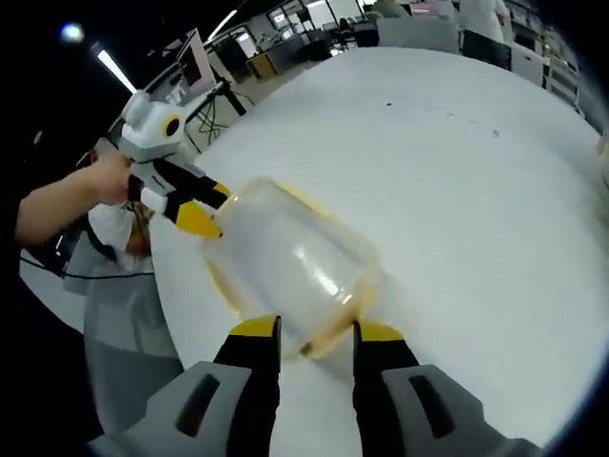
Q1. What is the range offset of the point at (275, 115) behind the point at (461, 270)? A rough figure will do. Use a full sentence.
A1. Relative to the point at (461, 270), the point at (275, 115) is further back by 0.32 metres.

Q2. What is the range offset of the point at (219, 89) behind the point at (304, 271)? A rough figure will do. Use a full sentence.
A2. Relative to the point at (304, 271), the point at (219, 89) is further back by 0.35 metres.

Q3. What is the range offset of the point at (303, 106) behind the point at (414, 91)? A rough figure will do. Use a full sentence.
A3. Relative to the point at (414, 91), the point at (303, 106) is further back by 0.12 metres.

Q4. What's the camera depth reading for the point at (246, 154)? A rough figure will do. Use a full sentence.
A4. The z-distance from the camera to the point at (246, 154) is 0.41 metres.

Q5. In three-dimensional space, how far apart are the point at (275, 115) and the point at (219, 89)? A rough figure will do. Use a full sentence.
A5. Between the point at (275, 115) and the point at (219, 89), the distance is 0.25 metres.

